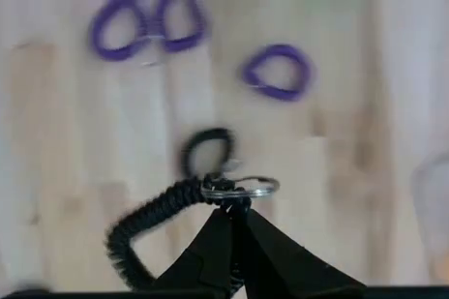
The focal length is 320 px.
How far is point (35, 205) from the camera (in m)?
0.29
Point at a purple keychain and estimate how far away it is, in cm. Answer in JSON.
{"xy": [282, 49], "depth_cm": 25.2}
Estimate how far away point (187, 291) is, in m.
0.04
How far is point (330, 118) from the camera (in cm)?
26.3
